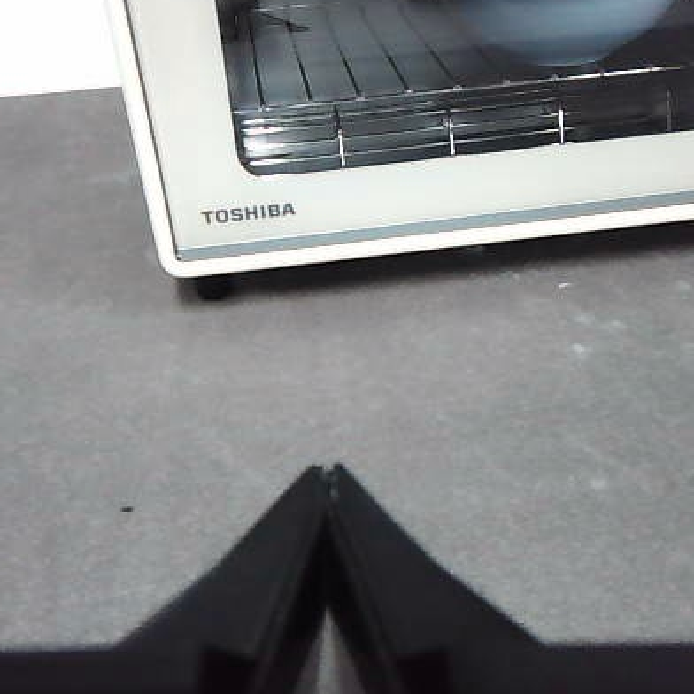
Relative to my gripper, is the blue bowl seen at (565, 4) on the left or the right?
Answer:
Right.
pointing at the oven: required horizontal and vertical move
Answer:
7.2 centimeters to the right and 7.3 centimeters up.
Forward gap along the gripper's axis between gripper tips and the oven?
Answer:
Roughly 24.1 centimeters.
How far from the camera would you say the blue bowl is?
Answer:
Roughly 32.2 centimeters.
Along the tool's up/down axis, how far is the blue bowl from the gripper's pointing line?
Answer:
8.0 centimeters up.
